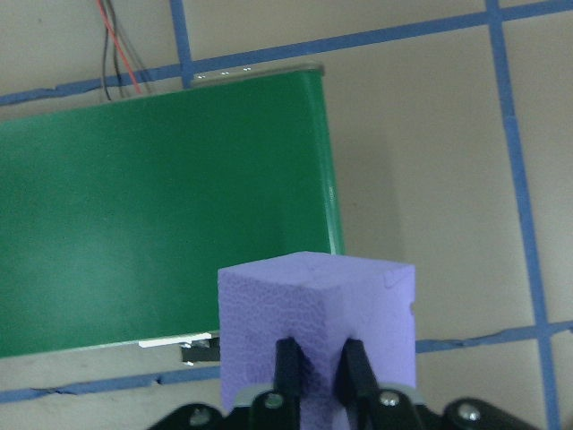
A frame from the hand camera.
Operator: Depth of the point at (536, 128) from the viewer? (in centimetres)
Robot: 31.9
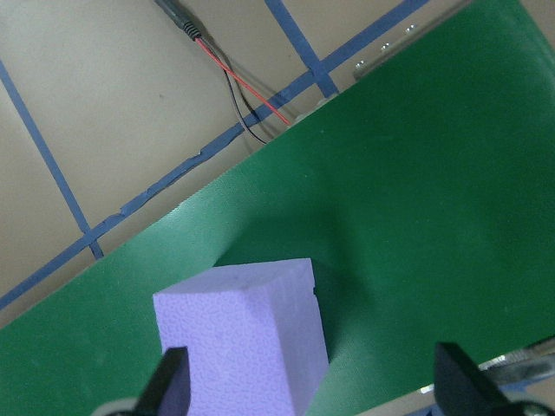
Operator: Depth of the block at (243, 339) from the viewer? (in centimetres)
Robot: 17.3
